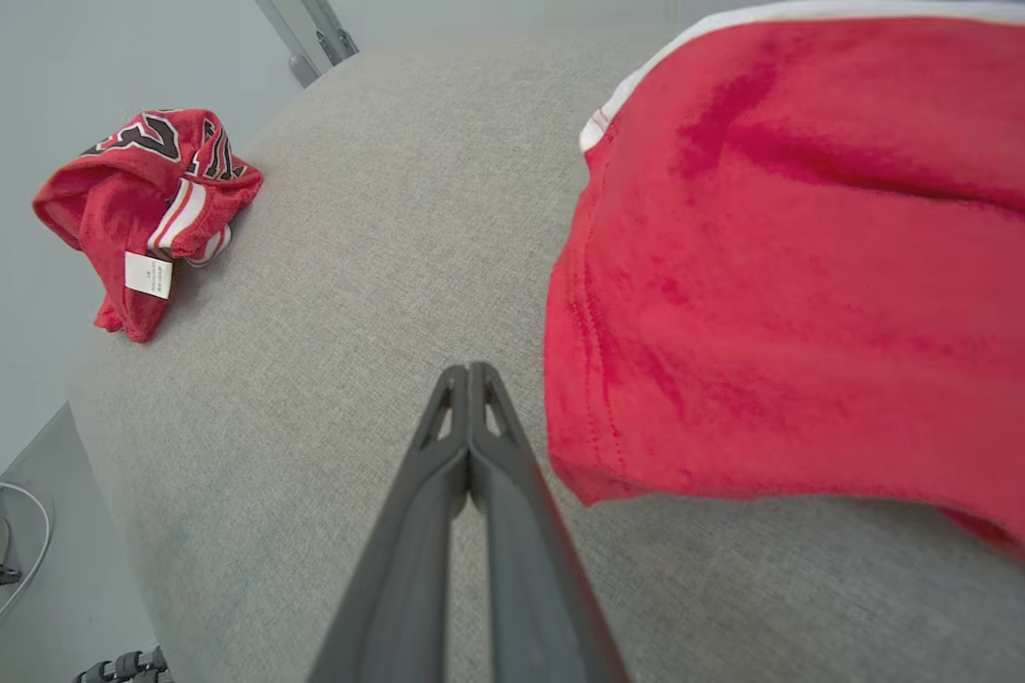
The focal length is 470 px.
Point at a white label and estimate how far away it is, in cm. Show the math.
Pixel: (150, 273)
Endpoints: (125, 270), (171, 281)
Size in pixels = sqrt((171 - 125)^2 + (281 - 270)^2) = 47 px
Physical size ≈ 3.3 cm
Depth = focal length * physical size / size in pixels = 470 * 3.3 / 47 = 33.0 cm
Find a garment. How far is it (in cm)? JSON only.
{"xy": [154, 188], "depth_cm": 34.1}
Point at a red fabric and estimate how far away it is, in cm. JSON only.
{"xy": [804, 330], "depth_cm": 10.9}
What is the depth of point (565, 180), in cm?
24.4
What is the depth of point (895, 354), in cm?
9.8
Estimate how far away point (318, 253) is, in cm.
31.0
